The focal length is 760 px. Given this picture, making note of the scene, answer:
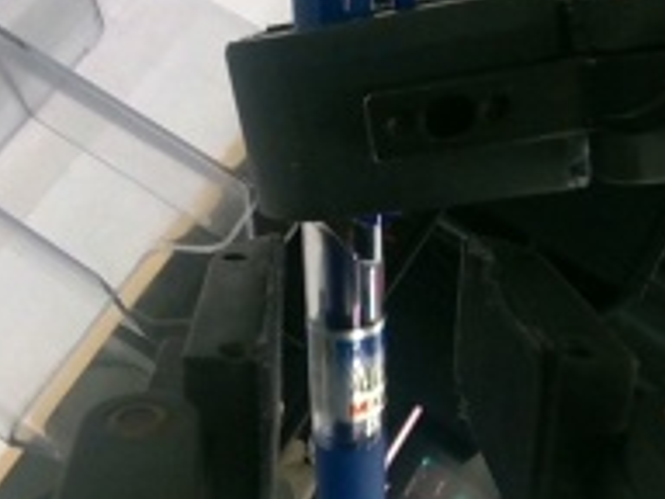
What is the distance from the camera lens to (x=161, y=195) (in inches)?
7.51

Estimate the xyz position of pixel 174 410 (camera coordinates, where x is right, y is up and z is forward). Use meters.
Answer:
(-0.015, -0.015, 0.071)

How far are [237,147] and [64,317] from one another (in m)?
0.06

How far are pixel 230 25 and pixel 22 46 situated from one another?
0.187 ft

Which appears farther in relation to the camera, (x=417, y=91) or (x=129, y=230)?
(x=129, y=230)

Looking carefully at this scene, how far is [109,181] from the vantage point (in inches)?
7.58

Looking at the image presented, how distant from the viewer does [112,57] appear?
0.666 feet

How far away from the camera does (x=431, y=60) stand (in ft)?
0.28

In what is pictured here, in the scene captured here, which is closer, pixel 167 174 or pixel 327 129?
pixel 327 129

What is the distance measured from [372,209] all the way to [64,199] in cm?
12.3

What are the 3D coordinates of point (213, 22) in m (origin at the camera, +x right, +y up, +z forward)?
(-0.033, 0.063, 0.208)

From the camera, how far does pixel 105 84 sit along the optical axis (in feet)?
0.66

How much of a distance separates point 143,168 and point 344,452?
0.394 ft

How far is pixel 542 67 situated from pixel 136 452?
0.06 metres

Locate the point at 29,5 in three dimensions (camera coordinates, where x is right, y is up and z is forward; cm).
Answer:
(-8.5, 6.8, 20.8)

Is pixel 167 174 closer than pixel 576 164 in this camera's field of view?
No

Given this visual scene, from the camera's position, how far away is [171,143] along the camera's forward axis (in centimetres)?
19.5

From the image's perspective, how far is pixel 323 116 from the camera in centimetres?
8.9

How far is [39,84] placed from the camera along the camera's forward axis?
202 mm

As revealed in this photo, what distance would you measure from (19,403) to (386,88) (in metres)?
0.13

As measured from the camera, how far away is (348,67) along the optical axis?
0.09 meters
